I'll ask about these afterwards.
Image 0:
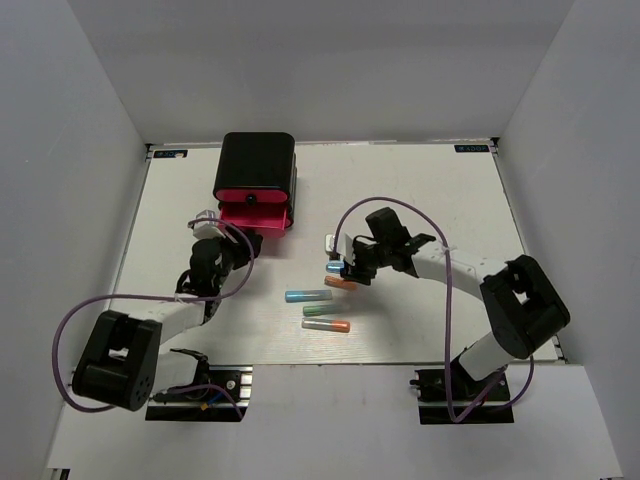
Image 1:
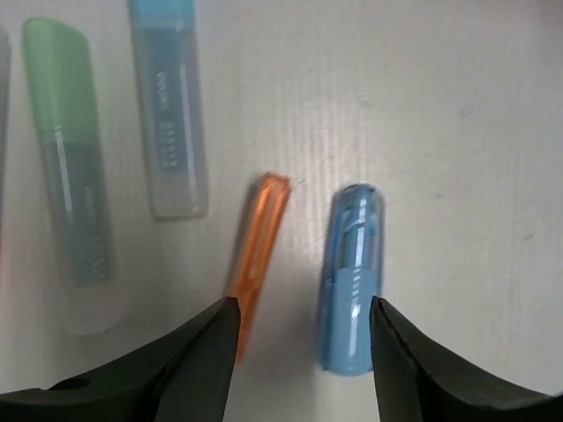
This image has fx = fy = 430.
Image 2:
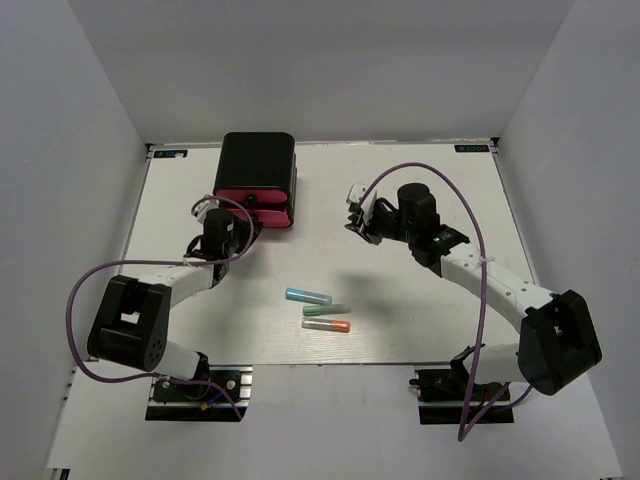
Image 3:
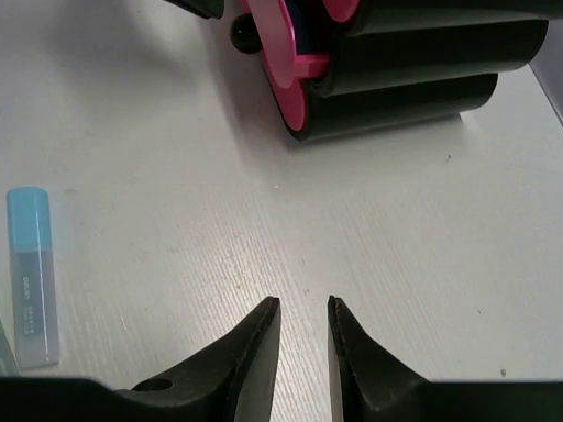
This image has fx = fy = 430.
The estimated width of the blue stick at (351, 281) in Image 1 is 27 mm.
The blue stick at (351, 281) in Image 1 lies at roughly 188 mm from the camera.
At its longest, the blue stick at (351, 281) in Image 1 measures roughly 84 mm.
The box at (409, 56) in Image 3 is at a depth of 301 mm.
